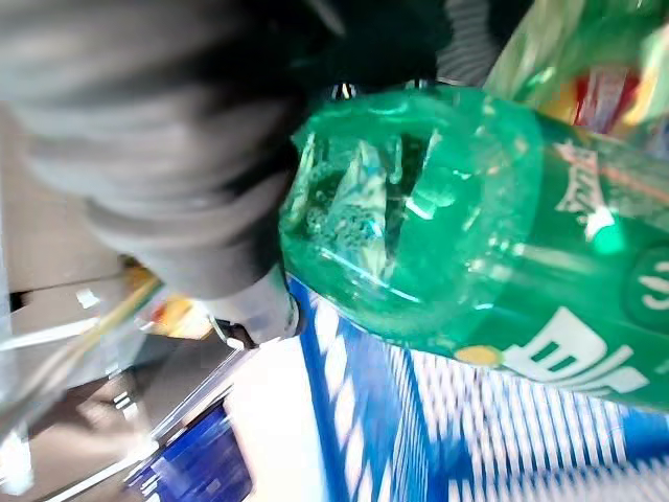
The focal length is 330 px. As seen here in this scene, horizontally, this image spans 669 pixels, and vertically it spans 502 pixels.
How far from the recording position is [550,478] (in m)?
0.261

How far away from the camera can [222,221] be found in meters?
0.065

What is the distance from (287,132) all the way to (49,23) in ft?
0.119

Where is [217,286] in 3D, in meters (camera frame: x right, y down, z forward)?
(-0.025, 0.005, 0.081)

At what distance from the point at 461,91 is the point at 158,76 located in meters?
0.082

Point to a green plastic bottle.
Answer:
(470, 221)

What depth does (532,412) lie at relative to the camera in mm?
277

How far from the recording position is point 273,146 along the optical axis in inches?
2.39

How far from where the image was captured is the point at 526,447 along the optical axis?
275mm

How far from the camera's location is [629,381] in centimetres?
8.4

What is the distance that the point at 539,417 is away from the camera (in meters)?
0.274

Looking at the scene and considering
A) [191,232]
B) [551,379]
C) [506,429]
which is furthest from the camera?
[506,429]

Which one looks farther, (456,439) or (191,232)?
(456,439)

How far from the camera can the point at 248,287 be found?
0.087 m

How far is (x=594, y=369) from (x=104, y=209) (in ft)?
0.393

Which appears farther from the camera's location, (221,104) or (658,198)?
(658,198)

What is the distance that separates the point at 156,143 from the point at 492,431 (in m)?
0.333

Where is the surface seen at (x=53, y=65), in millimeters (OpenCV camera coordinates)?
(-38, -29, 47)
